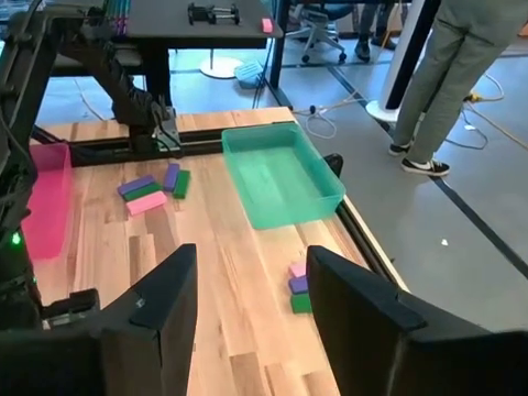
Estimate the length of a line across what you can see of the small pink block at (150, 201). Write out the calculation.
Physical size ≈ 7.7 cm
Opposite edges: (128, 210), (165, 196)
Size in pixels = √((165 − 128)² + (210 − 196)²) = 40 px
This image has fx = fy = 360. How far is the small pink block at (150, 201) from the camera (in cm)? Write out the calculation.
Distance = focal length × physical size / size in pixels = 360 × 7.7 / 40 = 69.3 cm
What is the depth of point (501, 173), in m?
2.24
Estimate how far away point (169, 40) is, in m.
1.02
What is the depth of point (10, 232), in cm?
35.1
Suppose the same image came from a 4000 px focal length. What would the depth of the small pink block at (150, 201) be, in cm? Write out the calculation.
Distance = focal length × physical size / size in pixels = 4000 × 7.7 / 40 = 770.0 cm
